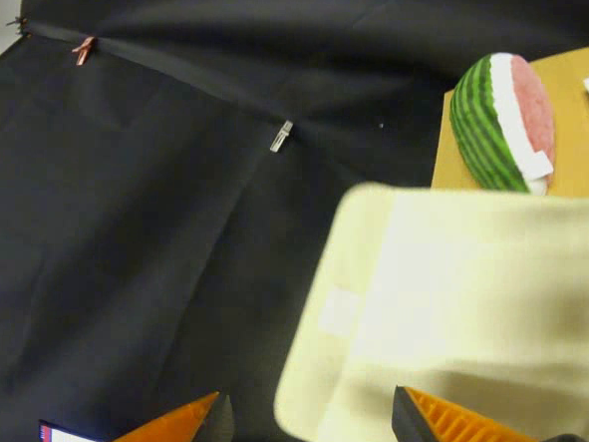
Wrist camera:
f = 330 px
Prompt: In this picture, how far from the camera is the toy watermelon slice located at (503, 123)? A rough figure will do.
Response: 34 centimetres

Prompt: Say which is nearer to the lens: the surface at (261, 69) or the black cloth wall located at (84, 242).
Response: the black cloth wall located at (84, 242)

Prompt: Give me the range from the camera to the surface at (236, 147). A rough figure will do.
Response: 87 centimetres

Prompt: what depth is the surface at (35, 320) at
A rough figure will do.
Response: 55 centimetres

